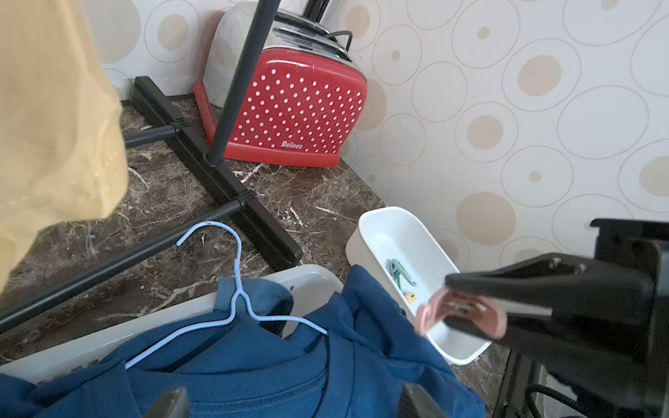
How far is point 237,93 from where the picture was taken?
42.1 centimeters.

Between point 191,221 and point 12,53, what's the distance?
37.0 centimeters.

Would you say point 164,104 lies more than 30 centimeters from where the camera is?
Yep.

